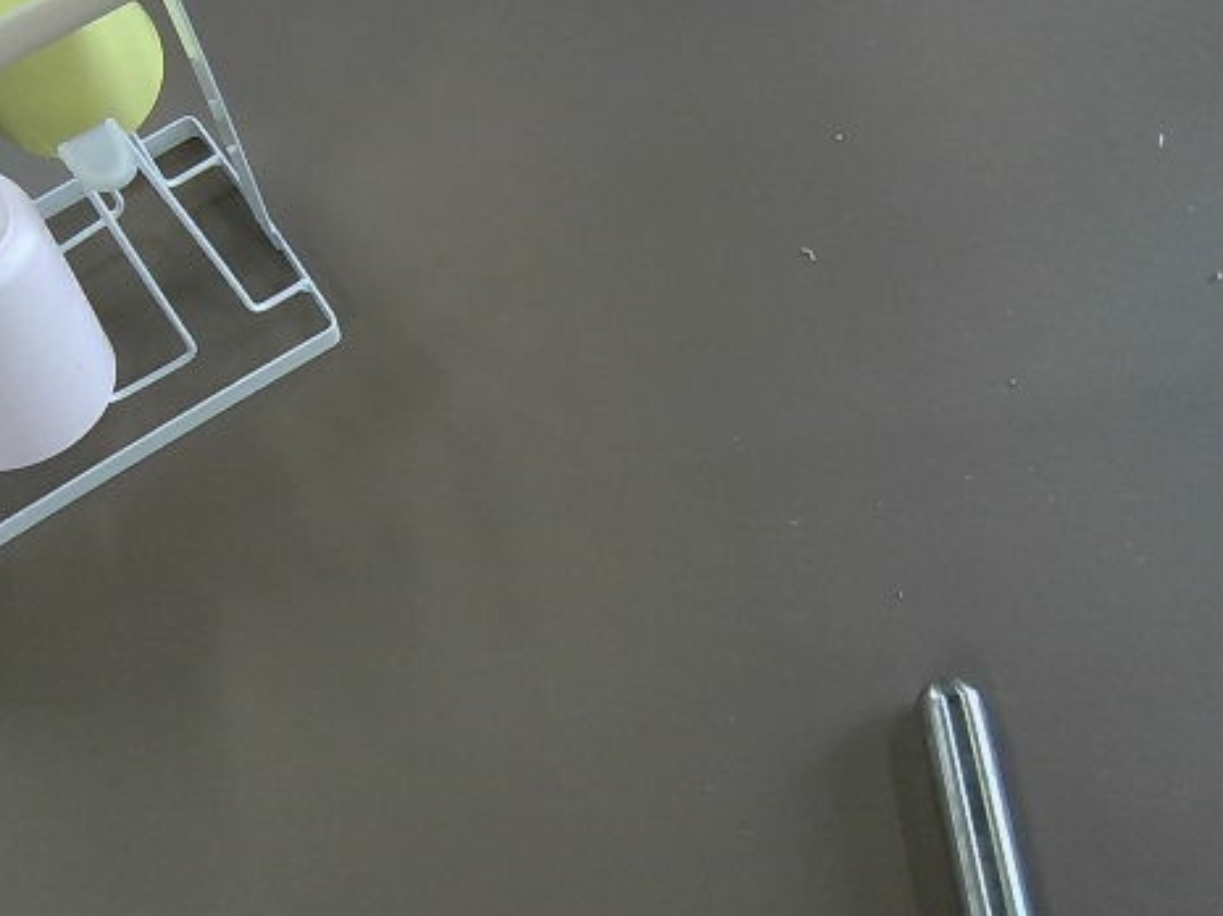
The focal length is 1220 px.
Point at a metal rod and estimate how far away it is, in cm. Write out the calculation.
Location: (995, 904)
Endpoints: (955, 873), (1019, 859)
Size in pixels = √((1019 − 955)² + (873 − 859)²) = 66 px
Real size ≈ 2.3 cm
Depth = focal length × real size / size in pixels = 1220 × 2.3 / 66 = 42.5 cm
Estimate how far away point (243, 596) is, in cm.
49.0
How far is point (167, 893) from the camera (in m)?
0.449
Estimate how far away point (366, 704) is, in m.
0.473
